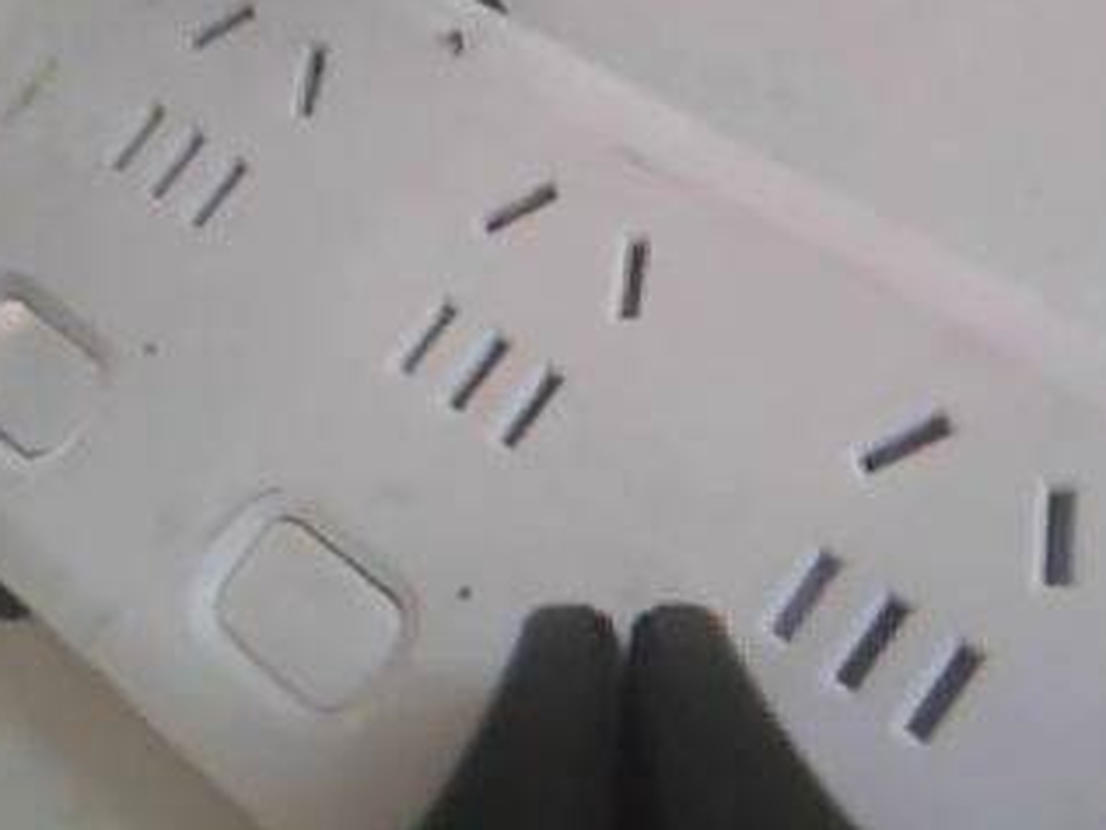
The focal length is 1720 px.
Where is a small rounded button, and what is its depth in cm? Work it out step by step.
Pixel: (309, 614)
Opposite edges: (262, 672), (352, 564)
Size in pixels = √((352 − 262)² + (672 − 564)²) = 141 px
True size ≈ 1.0 cm
Depth = focal length × true size / size in pixels = 1720 × 1.0 / 141 = 12.2 cm
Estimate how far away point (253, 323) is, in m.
0.140
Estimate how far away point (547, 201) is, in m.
0.138
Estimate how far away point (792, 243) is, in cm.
13.1
